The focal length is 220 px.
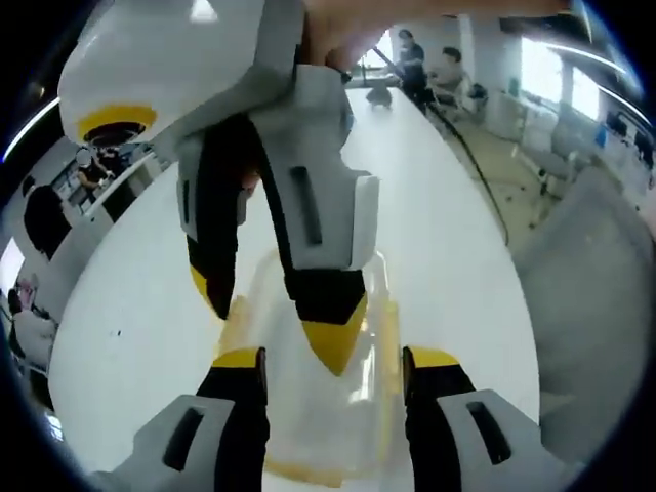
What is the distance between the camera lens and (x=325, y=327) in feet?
0.271

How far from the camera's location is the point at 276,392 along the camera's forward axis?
165mm

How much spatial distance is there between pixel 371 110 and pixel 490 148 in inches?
96.05

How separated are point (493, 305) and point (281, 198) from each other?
0.777 ft

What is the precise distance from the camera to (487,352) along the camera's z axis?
0.505 feet

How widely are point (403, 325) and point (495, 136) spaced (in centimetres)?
368.2

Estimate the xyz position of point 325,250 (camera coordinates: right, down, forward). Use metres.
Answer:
(-0.003, 0.001, 0.069)

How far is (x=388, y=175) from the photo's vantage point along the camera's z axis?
37.7 centimetres

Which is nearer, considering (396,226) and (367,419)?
(367,419)

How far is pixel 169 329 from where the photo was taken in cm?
22.0

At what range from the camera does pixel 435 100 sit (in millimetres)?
2090

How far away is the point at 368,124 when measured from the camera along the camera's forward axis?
24.10 inches

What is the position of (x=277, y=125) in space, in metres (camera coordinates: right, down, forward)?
(-0.017, -0.036, 0.056)

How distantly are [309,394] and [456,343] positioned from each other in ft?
0.476

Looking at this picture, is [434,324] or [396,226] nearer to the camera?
[434,324]

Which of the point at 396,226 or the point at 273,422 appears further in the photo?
the point at 396,226

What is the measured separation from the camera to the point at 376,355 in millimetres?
179

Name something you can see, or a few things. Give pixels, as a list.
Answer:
- white table (123, 308)
- dark cable (480, 173)
- clear plastic container (318, 410)
